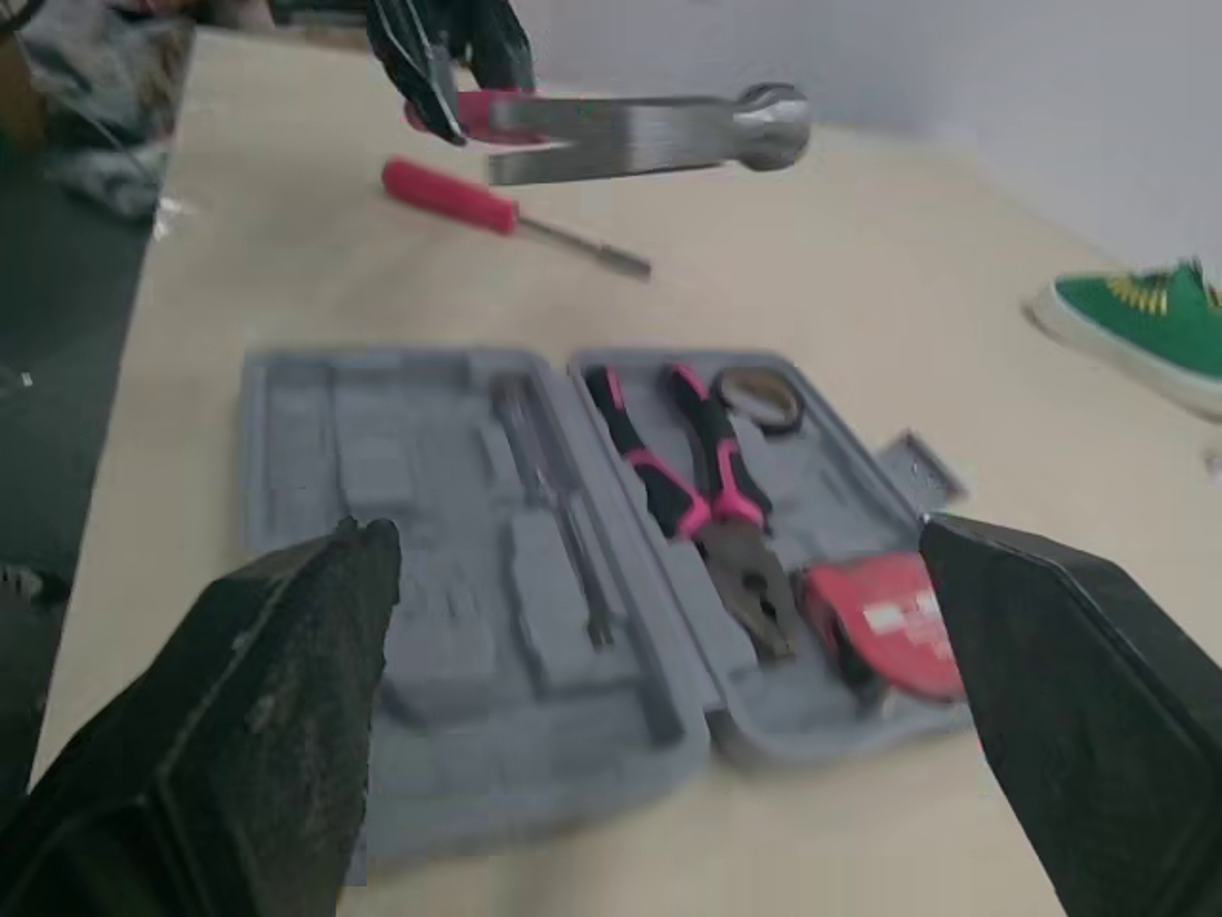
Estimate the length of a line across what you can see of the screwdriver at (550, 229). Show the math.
Physical span: about 16.9 cm
Edges: (382, 174), (650, 263)
Span in the image = sqrt((650 - 382)^2 + (263 - 174)^2) = 282 px
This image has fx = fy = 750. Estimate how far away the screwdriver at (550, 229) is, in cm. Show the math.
Depth = focal length * physical span / span in the image = 750 * 16.9 / 282 = 44.9 cm
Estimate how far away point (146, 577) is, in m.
0.220
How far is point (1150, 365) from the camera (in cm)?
50.3
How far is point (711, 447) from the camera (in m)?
0.303
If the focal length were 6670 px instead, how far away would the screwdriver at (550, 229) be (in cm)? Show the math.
Depth = focal length * physical span / span in the image = 6670 * 16.9 / 282 = 399.7 cm
